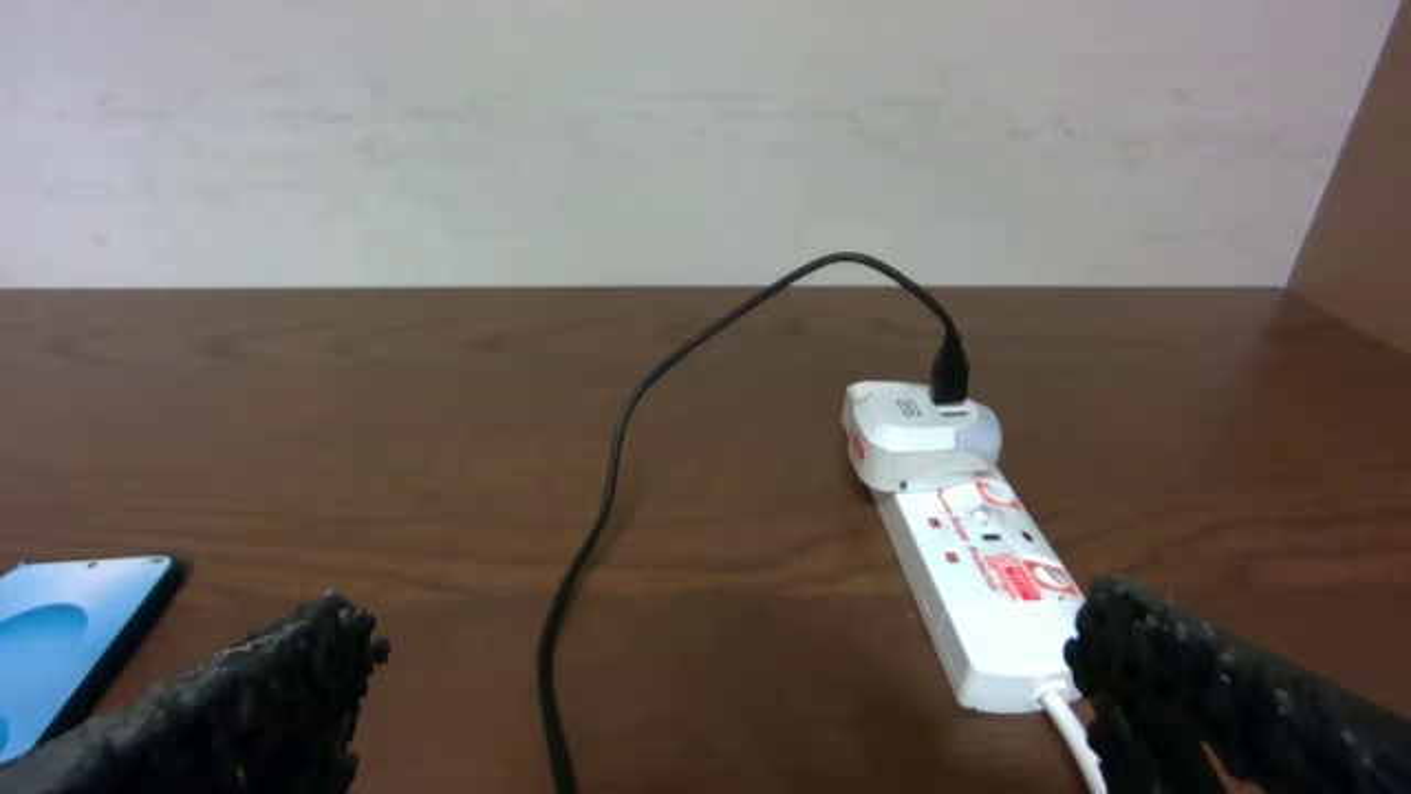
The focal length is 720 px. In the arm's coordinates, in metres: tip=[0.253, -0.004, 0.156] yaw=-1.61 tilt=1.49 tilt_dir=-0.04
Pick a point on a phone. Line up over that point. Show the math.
Phone: pixel (80, 607)
Spot straight below the gripper: below the image
Error right in the image ~ -0.259 m
Error up in the image ~ 0.149 m
Image right, in the arm's axes = (cos(yaw), sin(yaw)) = (cos(-1.61), sin(-1.61)) = (-0.039, -0.999)
Image up, in the arm's axes = (-sin(yaw), cos(yaw)) = (0.999, -0.039)
Move = error right * image right + error up * image up = -0.259 * (-0.039, -0.999) + 0.149 * (0.999, -0.039) = (0.159, 0.253) m
Goal = tip + move = (0.253, -0.004) + (0.159, 0.253) = (0.412, 0.249) m
Length of the move = sqrt(0.159**2 + 0.253**2) = 0.299 m
Lined up to begin with (within 0.02 m)? 0.299 >= 0.02, so no
